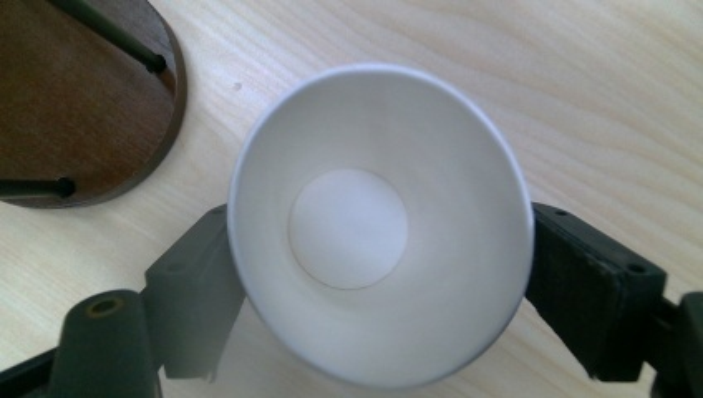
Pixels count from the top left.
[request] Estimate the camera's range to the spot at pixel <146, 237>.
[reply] Depth: 6.3 in.
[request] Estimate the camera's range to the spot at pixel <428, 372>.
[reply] Depth: 3.3 in.
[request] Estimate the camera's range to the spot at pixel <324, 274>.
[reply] Depth: 6.2 in.
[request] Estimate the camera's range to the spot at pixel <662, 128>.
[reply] Depth: 6.6 in.
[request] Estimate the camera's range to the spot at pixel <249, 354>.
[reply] Depth: 6.3 in.
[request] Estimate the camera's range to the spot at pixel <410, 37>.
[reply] Depth: 6.5 in.
